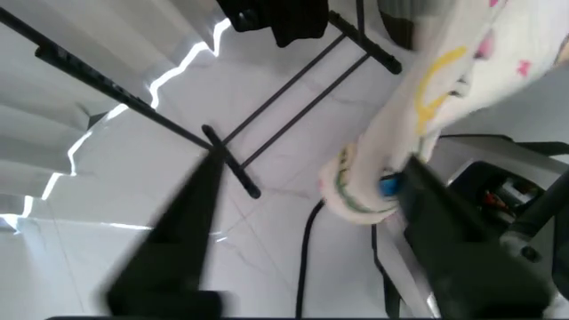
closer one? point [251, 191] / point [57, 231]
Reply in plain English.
Of point [251, 191] and point [57, 231], the lower depth value goes to point [251, 191].
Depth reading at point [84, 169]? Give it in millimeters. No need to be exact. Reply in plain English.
From the viewpoint of this photo, point [84, 169] is 1373 millimetres away.
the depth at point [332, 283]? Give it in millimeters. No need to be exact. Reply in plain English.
From where the picture was taken, point [332, 283] is about 952 millimetres away.
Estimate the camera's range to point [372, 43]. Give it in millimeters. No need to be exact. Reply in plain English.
Point [372, 43] sits 1119 millimetres from the camera.
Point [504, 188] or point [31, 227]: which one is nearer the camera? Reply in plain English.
Comparing point [504, 188] and point [31, 227], the smaller distance from the camera belongs to point [504, 188].
